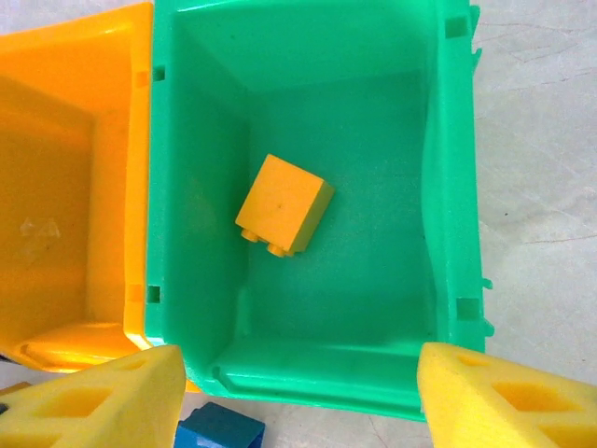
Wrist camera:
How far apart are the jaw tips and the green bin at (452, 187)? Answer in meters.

I estimate 0.070 m.

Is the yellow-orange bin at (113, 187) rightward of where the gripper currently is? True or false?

False

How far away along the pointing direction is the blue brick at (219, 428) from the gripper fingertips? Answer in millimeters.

60 mm more.

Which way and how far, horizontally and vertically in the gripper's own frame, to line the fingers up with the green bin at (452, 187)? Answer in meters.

Go 0.048 m right and 0.033 m up.

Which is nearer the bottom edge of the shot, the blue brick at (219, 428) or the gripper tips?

The blue brick at (219, 428) is nearer the bottom of the shot than the gripper tips.

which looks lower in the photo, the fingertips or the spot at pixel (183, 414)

The spot at pixel (183, 414) is lower in the photo.

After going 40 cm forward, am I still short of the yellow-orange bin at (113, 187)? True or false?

False

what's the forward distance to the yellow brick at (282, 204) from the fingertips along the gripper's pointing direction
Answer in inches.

Close to 3.7 in.

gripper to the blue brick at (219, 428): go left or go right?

That's left.

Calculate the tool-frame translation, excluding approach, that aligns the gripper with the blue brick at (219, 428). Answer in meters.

Move 0.042 m left and 0.114 m down.

